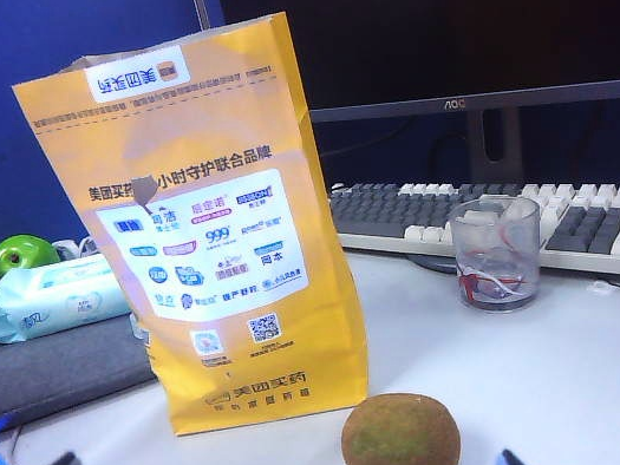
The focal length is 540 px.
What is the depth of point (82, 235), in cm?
80.9
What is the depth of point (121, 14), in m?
0.833
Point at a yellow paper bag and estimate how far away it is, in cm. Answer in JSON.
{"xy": [176, 143], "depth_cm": 30.6}
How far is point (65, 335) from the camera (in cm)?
56.8
